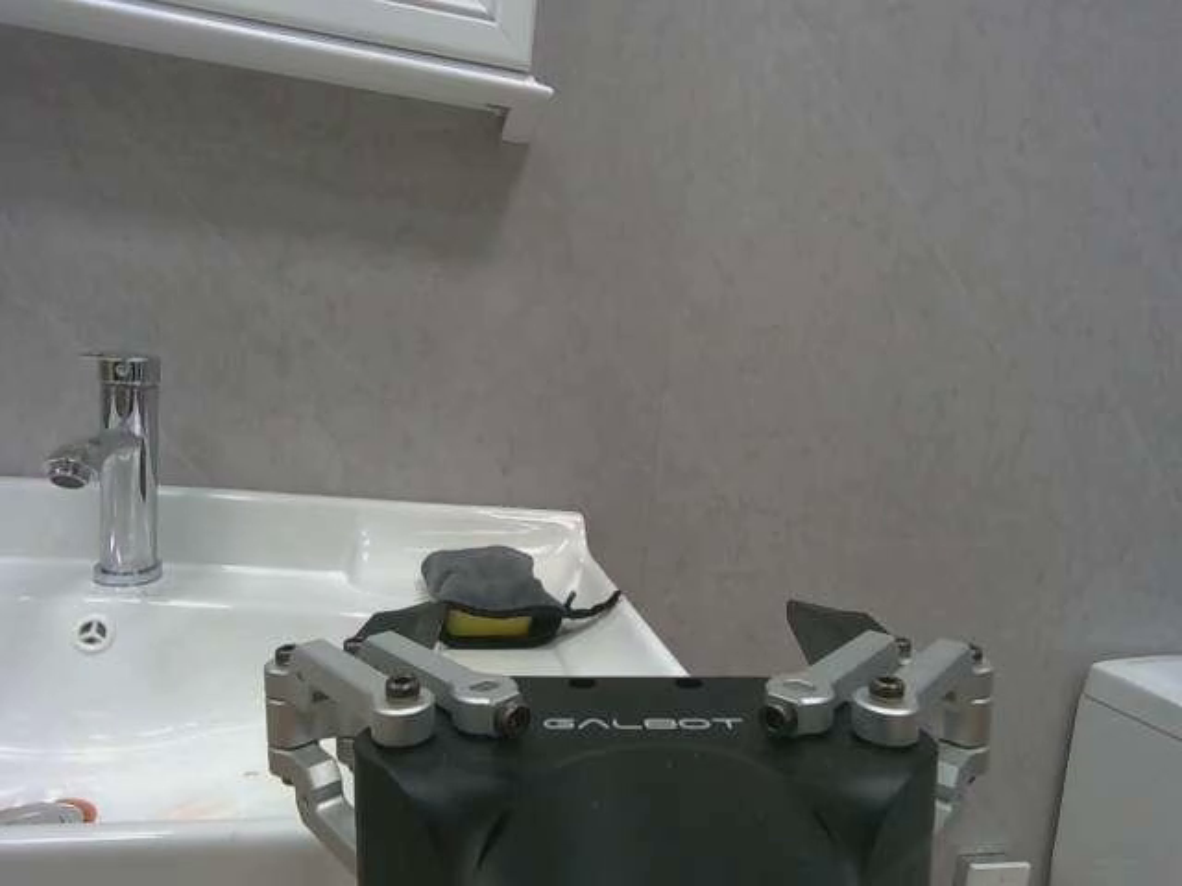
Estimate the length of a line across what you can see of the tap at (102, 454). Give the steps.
True size ≈ 19.3 cm
Endpoints: (101, 353), (104, 584)
Apparent size = √((104 − 101)² + (584 − 353)²) = 231 px
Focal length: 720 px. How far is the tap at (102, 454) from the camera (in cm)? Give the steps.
Depth = focal length × true size / apparent size = 720 × 19.3 / 231 = 60.2 cm
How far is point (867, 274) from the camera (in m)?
0.808
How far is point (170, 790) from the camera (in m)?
0.512
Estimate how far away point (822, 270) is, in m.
0.796
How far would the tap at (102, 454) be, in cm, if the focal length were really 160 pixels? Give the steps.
Depth = focal length × true size / apparent size = 160 × 19.3 / 231 = 13.4 cm
